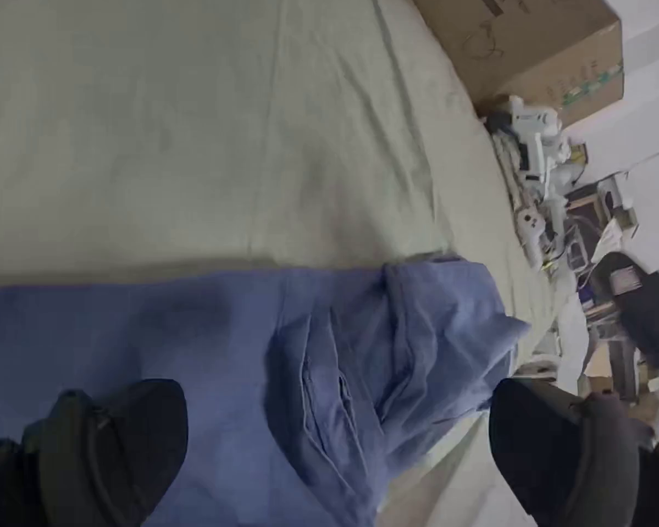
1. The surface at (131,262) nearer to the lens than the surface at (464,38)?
Yes
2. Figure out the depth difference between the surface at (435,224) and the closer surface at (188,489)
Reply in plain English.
Approximately 22.8 cm.
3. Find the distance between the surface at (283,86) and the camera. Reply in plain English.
Close to 25.1 cm.
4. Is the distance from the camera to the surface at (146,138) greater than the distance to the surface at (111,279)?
Yes
